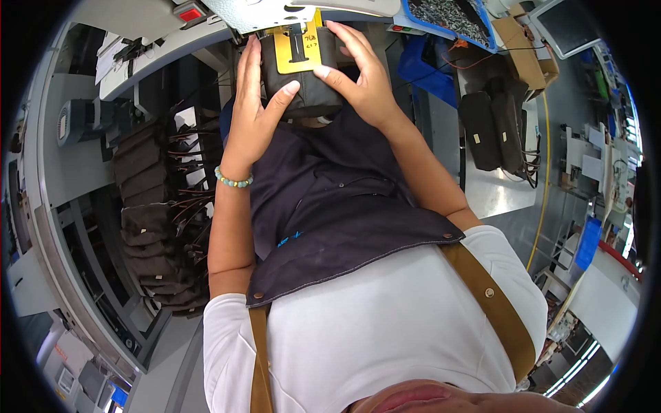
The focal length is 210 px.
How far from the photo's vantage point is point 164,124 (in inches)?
17.14

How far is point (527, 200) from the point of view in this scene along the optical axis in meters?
0.64

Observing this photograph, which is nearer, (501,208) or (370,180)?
(370,180)

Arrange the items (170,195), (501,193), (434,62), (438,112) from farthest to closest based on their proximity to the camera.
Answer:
(438,112), (434,62), (501,193), (170,195)

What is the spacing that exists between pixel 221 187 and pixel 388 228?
0.21m

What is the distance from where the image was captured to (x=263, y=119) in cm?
20.6

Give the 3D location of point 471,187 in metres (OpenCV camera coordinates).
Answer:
(0.464, -0.087, 0.565)

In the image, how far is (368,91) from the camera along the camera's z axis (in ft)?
0.67

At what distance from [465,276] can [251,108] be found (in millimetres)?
292

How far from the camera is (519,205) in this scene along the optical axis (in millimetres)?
640

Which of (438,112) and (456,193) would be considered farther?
(438,112)

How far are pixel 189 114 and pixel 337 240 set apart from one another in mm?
623

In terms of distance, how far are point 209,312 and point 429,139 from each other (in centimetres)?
130.2

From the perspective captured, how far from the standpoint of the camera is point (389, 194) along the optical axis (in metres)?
0.40

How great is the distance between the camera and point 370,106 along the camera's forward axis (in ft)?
0.70

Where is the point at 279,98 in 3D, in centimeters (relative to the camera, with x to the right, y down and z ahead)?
(-5.2, -12.4, 19.8)

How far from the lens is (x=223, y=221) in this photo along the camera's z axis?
278 millimetres

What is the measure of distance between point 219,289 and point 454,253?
0.33 m

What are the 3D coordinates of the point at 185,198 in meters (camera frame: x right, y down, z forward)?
(-0.432, -0.049, 0.538)

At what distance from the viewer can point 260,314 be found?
0.20 m

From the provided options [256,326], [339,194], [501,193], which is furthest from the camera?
[501,193]

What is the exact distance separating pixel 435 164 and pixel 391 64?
0.88 metres

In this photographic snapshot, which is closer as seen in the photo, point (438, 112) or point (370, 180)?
point (370, 180)
